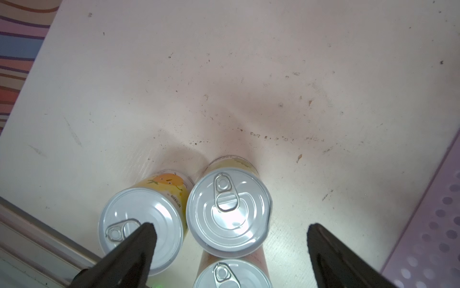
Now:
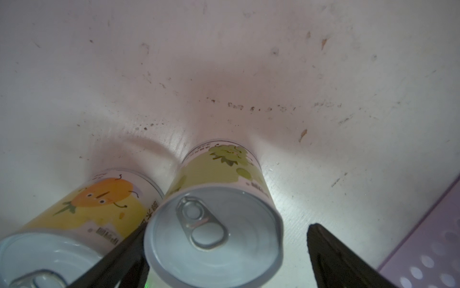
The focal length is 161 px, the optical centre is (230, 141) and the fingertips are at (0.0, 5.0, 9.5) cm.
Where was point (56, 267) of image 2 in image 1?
[141, 218]
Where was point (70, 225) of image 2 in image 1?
[158, 189]
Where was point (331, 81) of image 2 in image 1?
[316, 124]
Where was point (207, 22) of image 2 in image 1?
[242, 87]
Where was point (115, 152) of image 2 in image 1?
[172, 158]
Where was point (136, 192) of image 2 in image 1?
[185, 184]
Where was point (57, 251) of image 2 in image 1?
[151, 203]
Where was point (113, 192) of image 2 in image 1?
[174, 180]
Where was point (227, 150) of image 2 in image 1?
[243, 161]
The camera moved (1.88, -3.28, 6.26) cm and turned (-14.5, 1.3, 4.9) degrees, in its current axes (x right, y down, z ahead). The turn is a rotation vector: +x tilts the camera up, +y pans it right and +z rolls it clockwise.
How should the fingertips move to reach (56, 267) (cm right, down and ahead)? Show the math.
Match in image 1: (141, 218)
Lens distortion: small
Corrected for the turn = (141, 218) rotated by (14.5, -1.3, -4.9) degrees = (149, 180)
Shift in x = 149 − 56 = 93 px
Pixels from centre = 149 − 230 = -81 px
Depth = (focal length × move right − pixels from centre × move ahead) / shift = (161 × 1.88 − (-81) × 6.26) / 93 = (302.68 − (-507.06)) / 93 = 809.74 / 93 = 8.7 cm
Right of the camera ≈ -9.4 cm
Down from the camera ≈ 6.4 cm
From the fingertips = (right, down, depth) − fingertips = (-9.4, 6.4, 8.7) − (0.0, 5.0, 9.5) = (-9.4, 1.4, -0.8) cm
Would the fingertips close on that exact spot? no
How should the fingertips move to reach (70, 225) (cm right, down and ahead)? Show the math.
Match in image 1: (158, 189)
Lens distortion: small
Corrected for the turn = (158, 189) rotated by (14.5, -1.3, -4.9) degrees = (160, 153)
Shift in x = 160 − 70 = 90 px
Pixels from centre = 160 − 230 = -70 px
Depth = (focal length × move right − pixels from centre × move ahead) / shift = (161 × 1.88 − (-70) × 6.26) / 90 = (302.68 − (-438.2)) / 90 = 740.88 / 90 = 8.2 cm
Right of the camera ≈ -8.2 cm
Down from the camera ≈ 4.0 cm
From the fingertips = (right, down, depth) − fingertips = (-8.2, 4.0, 8.2) − (0.0, 5.0, 9.5) = (-8.2, -1.0, -1.3) cm
Would the fingertips close on that exact spot? no
